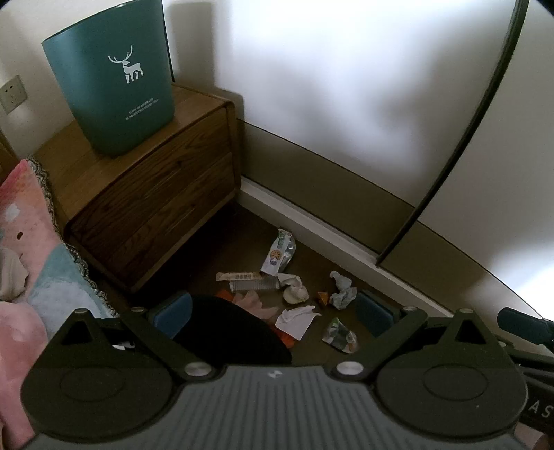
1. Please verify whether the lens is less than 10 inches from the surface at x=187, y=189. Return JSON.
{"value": false}
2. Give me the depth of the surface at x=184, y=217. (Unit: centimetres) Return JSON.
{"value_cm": 68.0}
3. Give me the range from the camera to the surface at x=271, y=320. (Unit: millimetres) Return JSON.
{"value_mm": 741}
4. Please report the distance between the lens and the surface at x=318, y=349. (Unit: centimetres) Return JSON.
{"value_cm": 72.9}
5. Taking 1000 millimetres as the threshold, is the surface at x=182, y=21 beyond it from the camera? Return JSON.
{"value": false}
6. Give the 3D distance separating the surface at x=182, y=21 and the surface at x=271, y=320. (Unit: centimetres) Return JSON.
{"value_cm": 93.3}
